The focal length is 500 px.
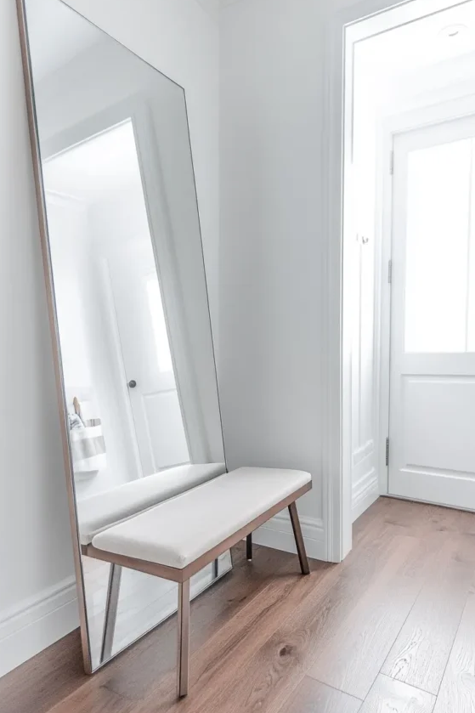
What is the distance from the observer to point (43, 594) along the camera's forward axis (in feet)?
4.86

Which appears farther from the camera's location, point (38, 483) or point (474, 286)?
point (474, 286)

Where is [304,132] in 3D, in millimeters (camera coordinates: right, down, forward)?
(279, -928, 2055)

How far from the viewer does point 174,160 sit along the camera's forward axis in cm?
194

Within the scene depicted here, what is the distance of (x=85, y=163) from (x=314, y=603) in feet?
5.35

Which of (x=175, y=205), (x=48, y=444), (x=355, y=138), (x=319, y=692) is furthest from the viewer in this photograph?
(x=355, y=138)

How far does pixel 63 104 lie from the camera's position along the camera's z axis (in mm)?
1480

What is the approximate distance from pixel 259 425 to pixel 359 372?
2.28 ft

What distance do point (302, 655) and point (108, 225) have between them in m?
1.43

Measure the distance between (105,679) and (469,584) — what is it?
131 cm

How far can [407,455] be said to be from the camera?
109 inches

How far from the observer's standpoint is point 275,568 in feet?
6.47

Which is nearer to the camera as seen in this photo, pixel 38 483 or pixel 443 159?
pixel 38 483

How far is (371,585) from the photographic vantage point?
6.00ft

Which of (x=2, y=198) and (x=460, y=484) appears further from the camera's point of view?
(x=460, y=484)

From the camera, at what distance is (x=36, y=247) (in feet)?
4.78

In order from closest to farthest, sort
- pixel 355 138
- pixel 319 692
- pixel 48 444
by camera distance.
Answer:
pixel 319 692 → pixel 48 444 → pixel 355 138

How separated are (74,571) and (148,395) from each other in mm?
601

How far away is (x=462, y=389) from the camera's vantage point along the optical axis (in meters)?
2.60

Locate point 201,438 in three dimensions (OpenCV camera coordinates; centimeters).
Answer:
(-14, 32, 194)

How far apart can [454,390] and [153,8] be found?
2.23 meters

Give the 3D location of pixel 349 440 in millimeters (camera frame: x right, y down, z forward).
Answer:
(474, 355, 2096)

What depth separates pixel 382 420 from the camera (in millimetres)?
2841
